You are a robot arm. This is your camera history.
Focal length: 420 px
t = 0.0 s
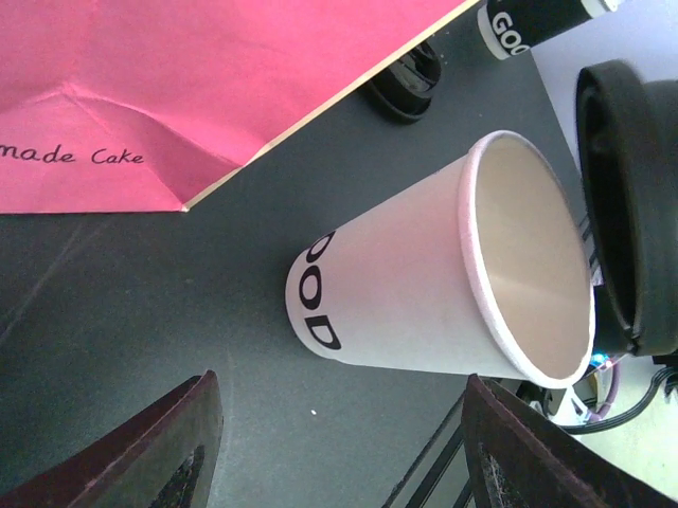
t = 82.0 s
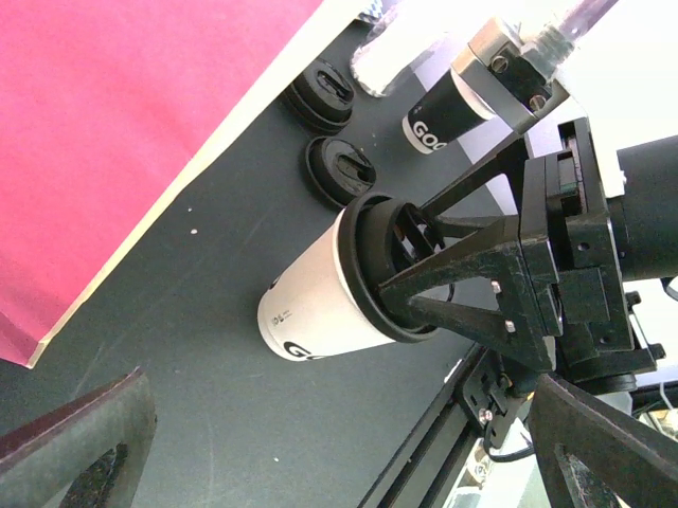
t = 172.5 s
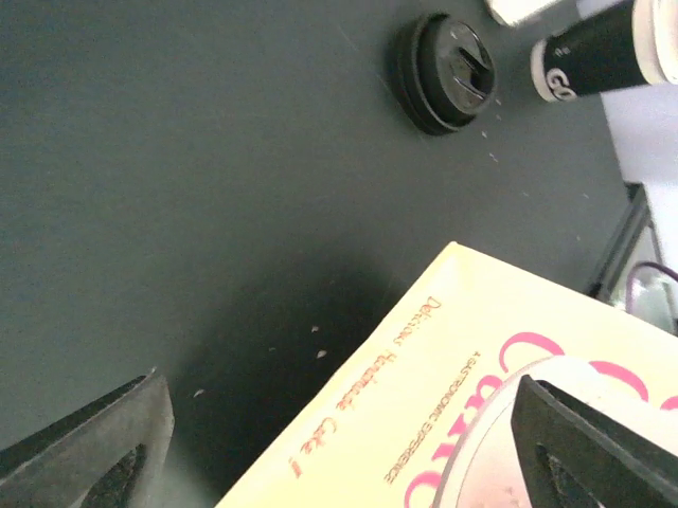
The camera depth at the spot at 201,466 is 22.2 cm.
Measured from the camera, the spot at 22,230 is 17.3 cm away.
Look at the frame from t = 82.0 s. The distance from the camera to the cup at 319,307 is 23.8 cm.
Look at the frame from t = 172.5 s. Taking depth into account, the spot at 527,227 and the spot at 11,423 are 42.3 cm apart.
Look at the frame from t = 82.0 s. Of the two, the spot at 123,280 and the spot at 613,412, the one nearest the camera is the spot at 613,412.
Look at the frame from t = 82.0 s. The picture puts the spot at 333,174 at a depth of 38.7 cm.
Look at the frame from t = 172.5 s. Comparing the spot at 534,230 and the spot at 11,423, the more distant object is the spot at 534,230.
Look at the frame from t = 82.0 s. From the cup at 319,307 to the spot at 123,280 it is 12.0 cm.
